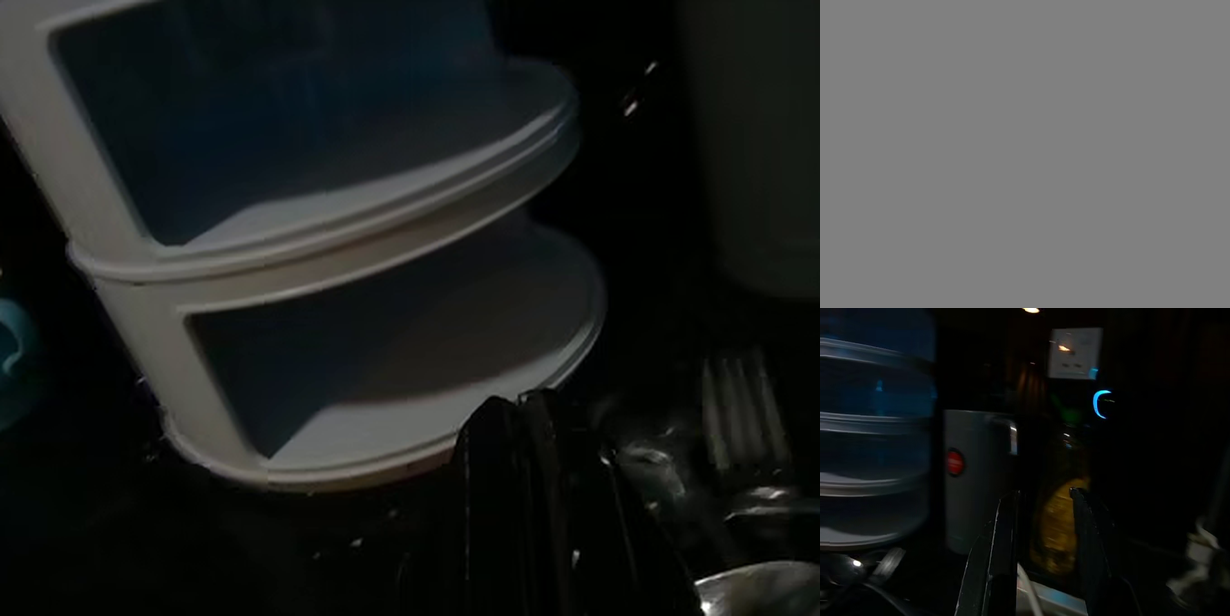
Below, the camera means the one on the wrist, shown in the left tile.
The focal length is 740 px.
- How far is the point at (245,220) away from the point at (407,437) (millimeters)? Answer in a sentence.
- The distance separating the point at (245,220) and the point at (407,437) is roughly 105 mm.
- How far away from the viewer does the point at (351,504) sit (millimeters)? Answer in a sentence.
- In this image, the depth of the point at (351,504) is roughly 296 mm.
- From this vantage point, how far off is the point at (338,437) (millimeters)? Answer in a sentence.
- The point at (338,437) appears at a camera distance of 307 mm.
- Does the camera see the point at (330,212) from a shorter distance than the point at (407,437)?
- Yes.
- What's the depth to the point at (321,583) (millimeters)? Answer in a sentence.
- In camera coordinates, the point at (321,583) has a depth of 264 mm.
